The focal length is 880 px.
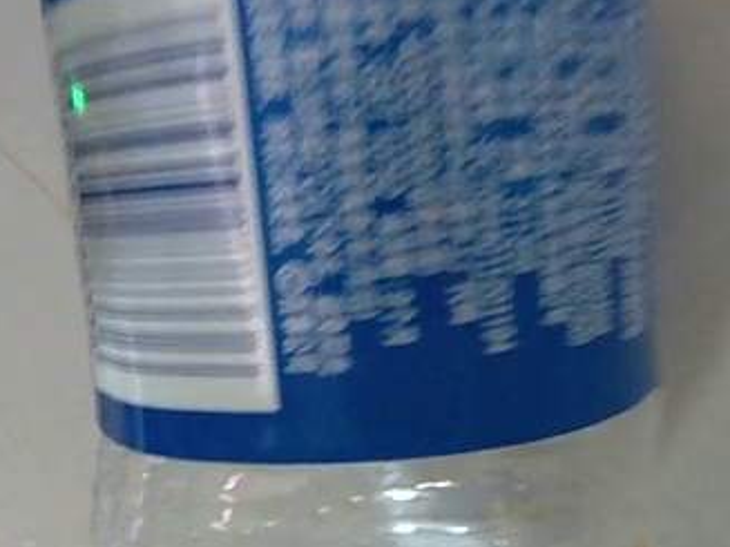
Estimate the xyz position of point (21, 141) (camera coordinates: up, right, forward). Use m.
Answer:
(0.021, -0.055, 0.146)

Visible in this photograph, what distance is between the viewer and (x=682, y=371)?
0.359 ft

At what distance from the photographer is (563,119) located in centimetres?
6.9

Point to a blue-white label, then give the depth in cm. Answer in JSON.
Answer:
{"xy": [369, 173], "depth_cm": 6.7}

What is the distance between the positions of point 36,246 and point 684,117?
0.331 ft

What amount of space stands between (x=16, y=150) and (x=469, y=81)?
0.10 meters

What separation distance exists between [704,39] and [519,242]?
0.05 meters

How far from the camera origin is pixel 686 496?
110mm

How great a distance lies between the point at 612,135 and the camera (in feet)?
0.24

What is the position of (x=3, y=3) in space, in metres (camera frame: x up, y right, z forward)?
(0.042, -0.057, 0.145)

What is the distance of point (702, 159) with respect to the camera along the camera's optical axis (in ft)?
0.35

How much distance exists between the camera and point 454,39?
66mm

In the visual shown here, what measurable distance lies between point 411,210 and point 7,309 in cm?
10.4

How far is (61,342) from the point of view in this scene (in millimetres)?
145

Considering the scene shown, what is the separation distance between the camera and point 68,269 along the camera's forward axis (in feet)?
0.47
